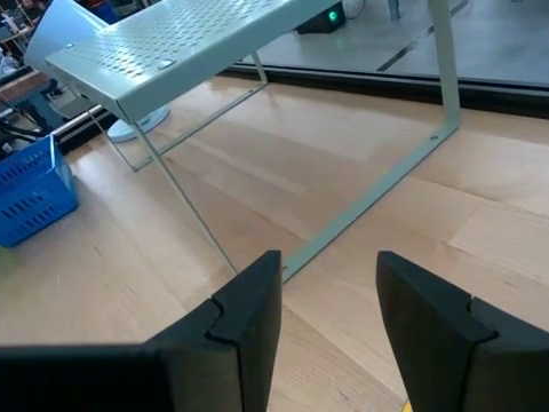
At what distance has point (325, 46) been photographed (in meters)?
2.97

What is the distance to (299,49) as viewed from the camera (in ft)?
10.22

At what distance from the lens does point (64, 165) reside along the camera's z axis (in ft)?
1.71

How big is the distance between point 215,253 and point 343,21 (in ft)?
11.55

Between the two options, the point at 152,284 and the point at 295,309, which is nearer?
the point at 295,309

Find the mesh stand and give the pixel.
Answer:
[181, 44]

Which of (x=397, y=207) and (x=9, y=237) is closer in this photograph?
(x=397, y=207)

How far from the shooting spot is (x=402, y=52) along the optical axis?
2.36m

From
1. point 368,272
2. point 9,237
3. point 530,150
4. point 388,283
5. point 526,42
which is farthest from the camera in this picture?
point 526,42

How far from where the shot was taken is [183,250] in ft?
1.07

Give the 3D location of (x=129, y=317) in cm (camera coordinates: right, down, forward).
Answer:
(-10.9, 8.4, 28.8)

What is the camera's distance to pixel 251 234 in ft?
1.01

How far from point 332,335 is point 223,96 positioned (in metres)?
0.45

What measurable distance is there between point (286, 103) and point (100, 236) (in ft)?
0.88

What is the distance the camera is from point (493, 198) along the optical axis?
0.786ft

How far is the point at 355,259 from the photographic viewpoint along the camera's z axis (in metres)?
0.25

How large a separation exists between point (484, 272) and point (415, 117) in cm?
18.9

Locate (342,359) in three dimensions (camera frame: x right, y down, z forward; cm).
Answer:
(3.7, 8.3, 19.9)
